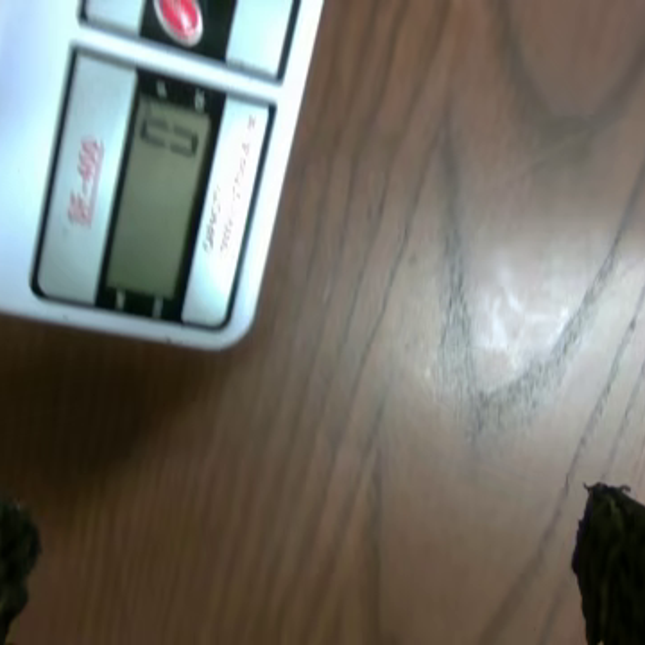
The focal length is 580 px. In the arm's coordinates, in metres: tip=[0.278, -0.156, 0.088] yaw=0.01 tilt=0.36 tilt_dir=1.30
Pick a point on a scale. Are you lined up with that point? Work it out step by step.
Scale: at (13, 160)
Where the gripper would land: (276, 391)
Error right in the image ~ -0.070 m
Error up in the image ~ 0.070 m
Image right, in the arm's axes = (cos(yaw), sin(yaw)) = (cos(0.01), sin(0.01)) = (1.000, 0.010)
Image up, in the arm's axes = (-sin(yaw), cos(yaw)) = (-0.010, 1.000)
Move = error right * image right + error up * image up = -0.070 * (1.000, 0.010) + 0.070 * (-0.010, 1.000) = (-0.071, 0.069) m
Target = tip + move = (0.278, -0.156) + (-0.071, 0.069) = (0.207, -0.087) m
Length of the move = sqrt((-0.071)**2 + 0.069**2) = 0.099 m
Lined up (within 0.02 m)? 0.099 >= 0.02, so no
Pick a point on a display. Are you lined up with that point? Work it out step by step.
Display: at (165, 172)
Where the gripper would land: (276, 391)
Error right in the image ~ -0.031 m
Error up in the image ~ 0.067 m
Image right, in the arm's axes = (cos(yaw), sin(yaw)) = (cos(0.01), sin(0.01)) = (1.000, 0.010)
Image up, in the arm's axes = (-sin(yaw), cos(yaw)) = (-0.010, 1.000)
Move = error right * image right + error up * image up = -0.031 * (1.000, 0.010) + 0.067 * (-0.010, 1.000) = (-0.032, 0.067) m
Target = tip + move = (0.278, -0.156) + (-0.032, 0.067) = (0.246, -0.089) m
Length of the move = sqrt((-0.032)**2 + 0.067**2) = 0.074 m
Lined up (within 0.02 m)? 0.074 >= 0.02, so no
